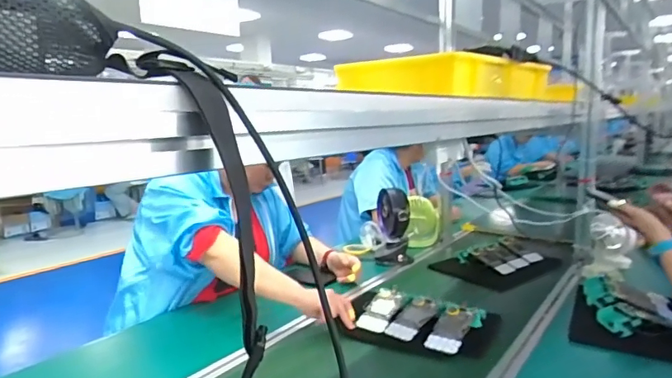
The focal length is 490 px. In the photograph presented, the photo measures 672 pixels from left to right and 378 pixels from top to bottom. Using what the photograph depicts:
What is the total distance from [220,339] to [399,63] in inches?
33.64

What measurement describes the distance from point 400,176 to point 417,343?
4.482 ft

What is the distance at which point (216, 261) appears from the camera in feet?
3.840

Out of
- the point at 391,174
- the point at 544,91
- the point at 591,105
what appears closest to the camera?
the point at 544,91

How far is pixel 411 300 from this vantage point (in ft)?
3.911

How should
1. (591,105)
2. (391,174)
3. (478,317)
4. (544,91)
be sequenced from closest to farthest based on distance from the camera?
(478,317) < (544,91) < (591,105) < (391,174)

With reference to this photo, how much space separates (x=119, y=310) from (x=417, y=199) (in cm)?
104.1

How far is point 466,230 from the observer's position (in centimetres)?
230.5

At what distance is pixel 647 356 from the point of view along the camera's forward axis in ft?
3.666

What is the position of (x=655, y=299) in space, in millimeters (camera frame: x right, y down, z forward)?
(889, 306, 1367)

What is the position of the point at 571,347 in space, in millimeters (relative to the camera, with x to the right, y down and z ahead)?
(554, 374, 1157)

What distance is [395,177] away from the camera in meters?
2.309

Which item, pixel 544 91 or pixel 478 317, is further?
pixel 544 91

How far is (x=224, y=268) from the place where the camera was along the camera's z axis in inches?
46.38

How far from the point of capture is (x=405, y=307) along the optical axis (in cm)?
117.2

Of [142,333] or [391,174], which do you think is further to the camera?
[391,174]

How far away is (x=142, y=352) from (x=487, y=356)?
0.856 meters

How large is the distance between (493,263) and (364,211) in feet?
2.636

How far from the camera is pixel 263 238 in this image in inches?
58.30

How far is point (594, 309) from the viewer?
1.266 meters

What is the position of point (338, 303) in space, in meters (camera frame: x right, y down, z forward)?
(0.007, 0.261, 1.122)

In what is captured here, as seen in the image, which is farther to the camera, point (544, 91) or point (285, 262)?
point (285, 262)

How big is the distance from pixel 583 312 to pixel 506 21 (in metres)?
1.592
